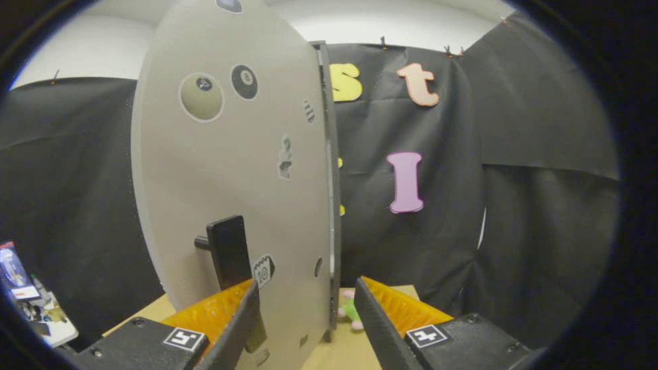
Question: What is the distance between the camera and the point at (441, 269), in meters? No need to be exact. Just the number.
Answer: 1.02

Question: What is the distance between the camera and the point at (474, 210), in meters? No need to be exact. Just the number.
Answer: 0.98

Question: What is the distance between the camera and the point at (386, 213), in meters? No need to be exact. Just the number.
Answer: 1.03

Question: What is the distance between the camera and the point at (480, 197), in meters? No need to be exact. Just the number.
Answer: 0.97

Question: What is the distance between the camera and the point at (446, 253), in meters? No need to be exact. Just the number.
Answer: 1.01

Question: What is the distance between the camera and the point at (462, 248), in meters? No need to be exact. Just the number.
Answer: 1.00

